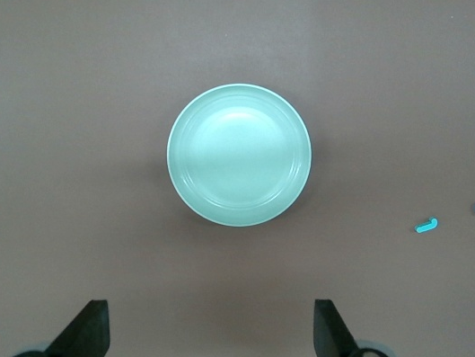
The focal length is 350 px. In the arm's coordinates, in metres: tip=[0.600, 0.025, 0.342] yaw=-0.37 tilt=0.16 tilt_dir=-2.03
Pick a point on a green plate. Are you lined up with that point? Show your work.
Green plate: pixel (241, 147)
Where the gripper would land: (230, 161)
Offset right in the image ≈ 0.016 m
Offset up in the image ≈ 0.020 m
Image right, in the arm's axes = (cos(yaw), sin(yaw)) = (cos(-0.37), sin(-0.37)) = (0.932, -0.362)
Image up, in the arm's axes = (-sin(yaw), cos(yaw)) = (0.362, 0.932)
Move = offset right × image right + offset up × image up = 0.016 × (0.932, -0.362) + 0.020 × (0.362, 0.932) = (0.022, 0.013) m
Goal = tip + move = (0.600, 0.025) + (0.022, 0.013) = (0.622, 0.038) m
Length of the move = √(0.022² + 0.013²) = 0.026 m
Lined up (within 0.02 m)? 0.026 ≥ 0.02, so no
